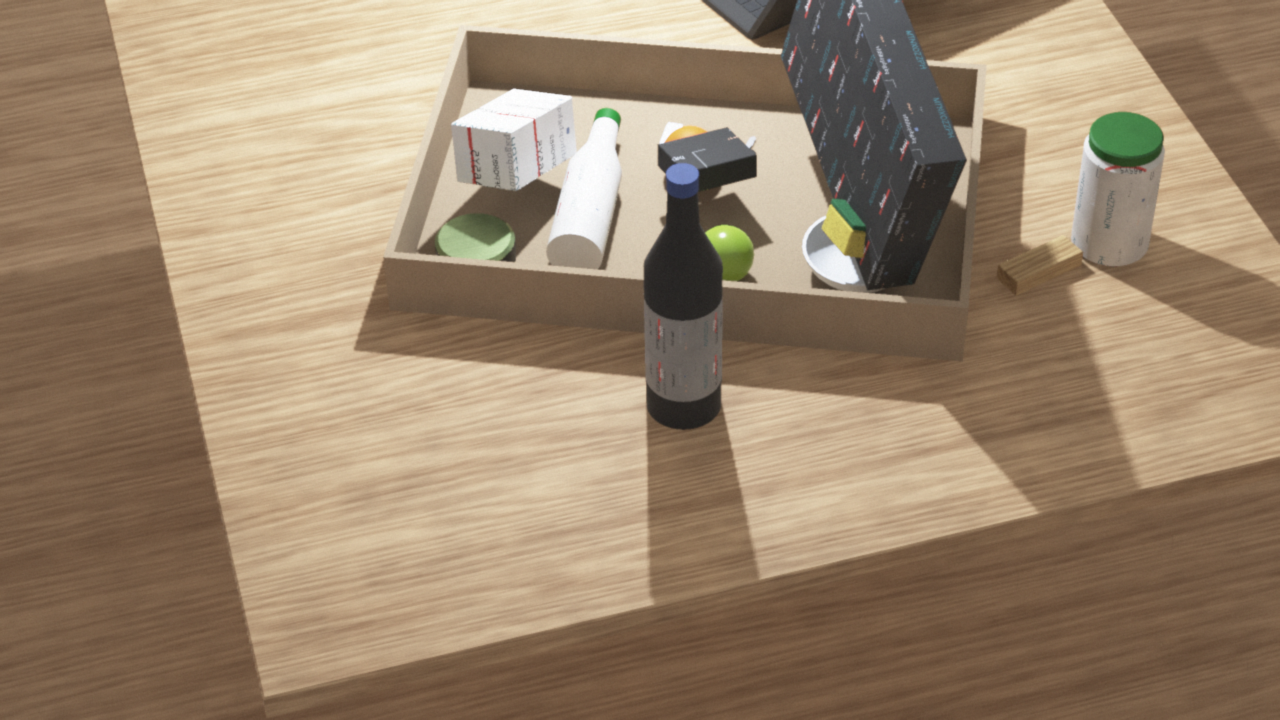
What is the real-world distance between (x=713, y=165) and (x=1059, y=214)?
38.8 cm

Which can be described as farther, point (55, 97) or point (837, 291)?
point (55, 97)

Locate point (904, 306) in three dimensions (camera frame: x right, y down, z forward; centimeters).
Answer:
(26.6, -5.4, 245.5)

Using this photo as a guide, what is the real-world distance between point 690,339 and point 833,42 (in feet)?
1.26

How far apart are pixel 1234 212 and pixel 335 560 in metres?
1.05

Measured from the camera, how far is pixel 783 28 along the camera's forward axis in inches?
114.32

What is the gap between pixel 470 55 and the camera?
281.2 centimetres

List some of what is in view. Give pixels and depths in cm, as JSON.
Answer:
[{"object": "jar", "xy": [1118, 188], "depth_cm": 251.2}, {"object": "block", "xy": [1039, 265], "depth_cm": 256.8}]

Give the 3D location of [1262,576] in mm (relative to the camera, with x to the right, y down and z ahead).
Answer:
(832, 289, 3261)

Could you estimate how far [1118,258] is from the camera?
8.462 feet

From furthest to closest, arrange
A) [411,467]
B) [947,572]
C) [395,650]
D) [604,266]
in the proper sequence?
[947,572] > [604,266] > [411,467] > [395,650]

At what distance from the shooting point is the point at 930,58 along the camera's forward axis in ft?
9.38

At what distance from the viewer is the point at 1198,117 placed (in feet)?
12.97

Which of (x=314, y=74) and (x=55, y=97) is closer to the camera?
(x=314, y=74)

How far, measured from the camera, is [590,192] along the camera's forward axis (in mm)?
2600

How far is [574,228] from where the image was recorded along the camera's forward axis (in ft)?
8.39

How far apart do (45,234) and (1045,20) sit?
1.68 m

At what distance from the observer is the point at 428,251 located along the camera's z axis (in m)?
2.63
